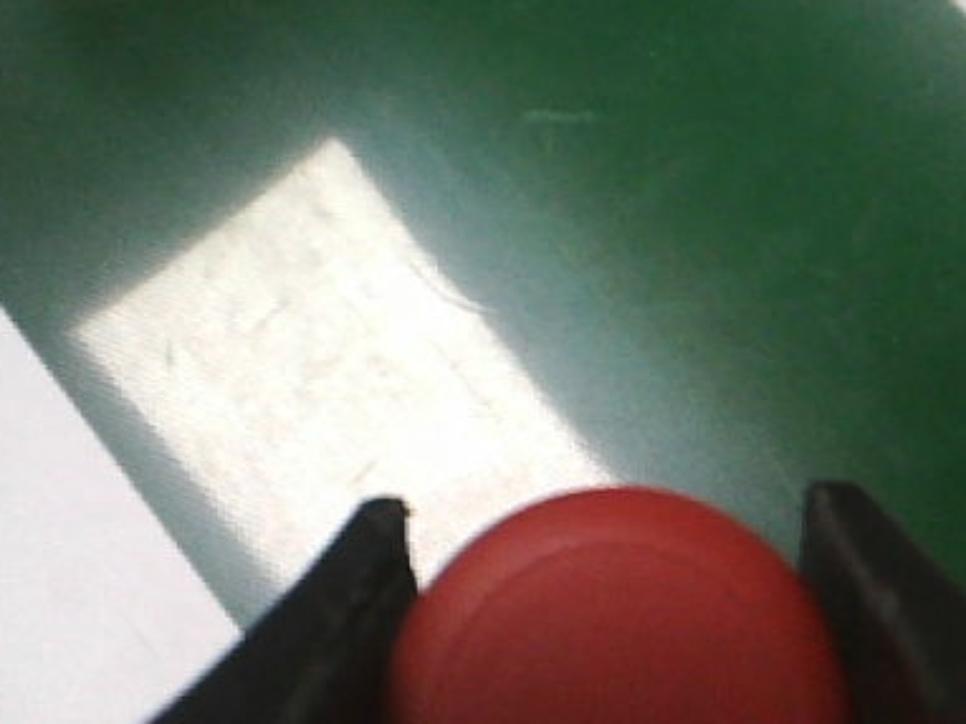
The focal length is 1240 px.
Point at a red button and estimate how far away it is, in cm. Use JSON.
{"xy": [623, 710], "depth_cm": 9.5}
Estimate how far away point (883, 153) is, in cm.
19.7
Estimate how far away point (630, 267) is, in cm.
19.4
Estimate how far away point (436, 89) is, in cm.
20.2
